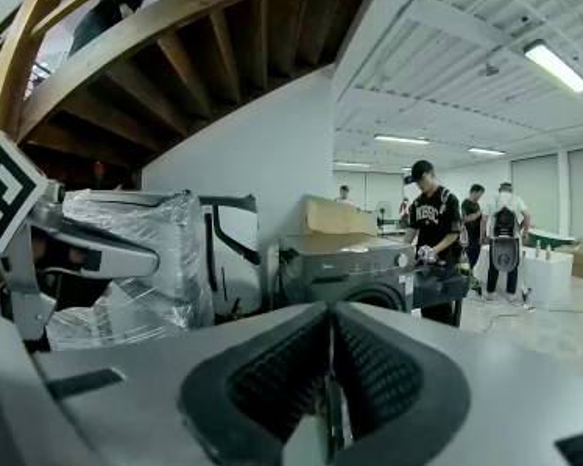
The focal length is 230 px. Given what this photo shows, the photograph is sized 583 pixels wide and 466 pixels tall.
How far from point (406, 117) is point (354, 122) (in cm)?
96.7

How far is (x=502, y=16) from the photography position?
2.866 ft

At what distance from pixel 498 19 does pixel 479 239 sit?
2.795 m

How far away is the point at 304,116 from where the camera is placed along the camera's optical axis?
80.41 inches

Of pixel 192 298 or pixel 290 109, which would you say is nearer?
pixel 192 298

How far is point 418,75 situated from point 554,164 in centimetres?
431.6

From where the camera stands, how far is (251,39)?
118.1cm

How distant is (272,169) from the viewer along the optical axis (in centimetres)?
209.5

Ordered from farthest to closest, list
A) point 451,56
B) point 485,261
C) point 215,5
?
point 485,261 → point 451,56 → point 215,5

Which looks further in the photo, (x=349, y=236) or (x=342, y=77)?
(x=342, y=77)

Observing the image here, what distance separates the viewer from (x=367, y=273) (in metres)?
1.002

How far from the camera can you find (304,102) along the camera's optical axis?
2.009 metres

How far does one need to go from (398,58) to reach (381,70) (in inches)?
12.64

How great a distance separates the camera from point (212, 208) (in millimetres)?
1580

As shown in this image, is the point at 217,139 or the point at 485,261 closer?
the point at 217,139

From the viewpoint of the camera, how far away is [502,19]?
905 millimetres

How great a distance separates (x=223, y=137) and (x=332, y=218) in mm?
1212

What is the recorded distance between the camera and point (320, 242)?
123.1 cm

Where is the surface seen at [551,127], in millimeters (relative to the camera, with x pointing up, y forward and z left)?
(1720, 2417, -4696)

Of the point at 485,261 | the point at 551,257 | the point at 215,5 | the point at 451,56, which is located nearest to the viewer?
the point at 215,5

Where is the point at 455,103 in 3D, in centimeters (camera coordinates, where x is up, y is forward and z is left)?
(183.8, 256.1, -238.2)

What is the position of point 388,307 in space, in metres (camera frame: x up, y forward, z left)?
(-0.372, 1.070, -0.450)

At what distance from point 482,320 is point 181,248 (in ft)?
9.520
